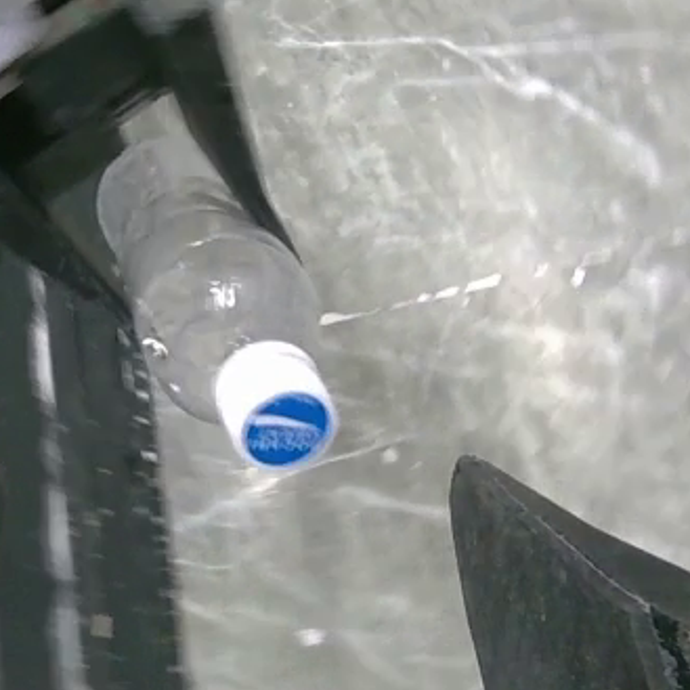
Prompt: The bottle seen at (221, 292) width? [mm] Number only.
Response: 59

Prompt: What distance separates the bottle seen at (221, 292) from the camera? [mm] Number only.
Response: 258

